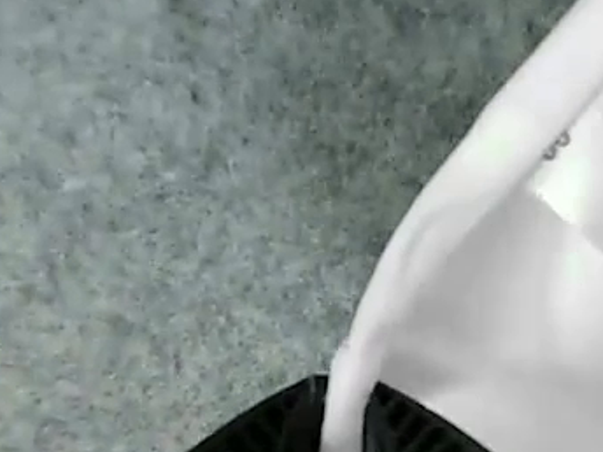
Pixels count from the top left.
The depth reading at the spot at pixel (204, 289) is 15.1cm.
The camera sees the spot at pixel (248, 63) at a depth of 14.1cm.
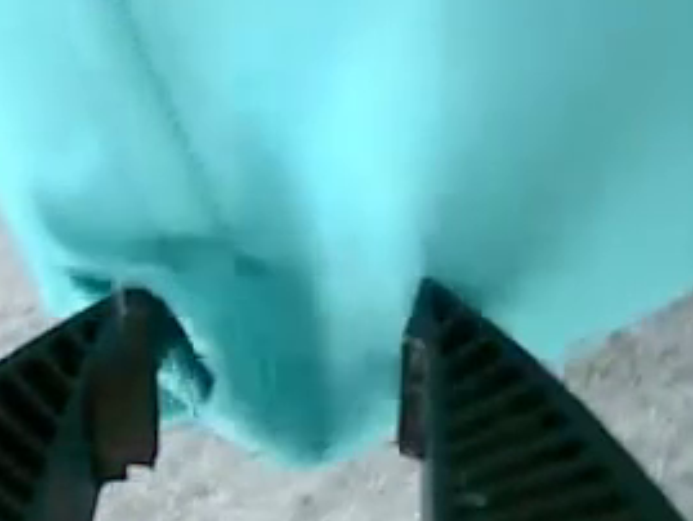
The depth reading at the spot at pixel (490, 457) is 10.4cm.
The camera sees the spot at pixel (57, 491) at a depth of 10.1cm.
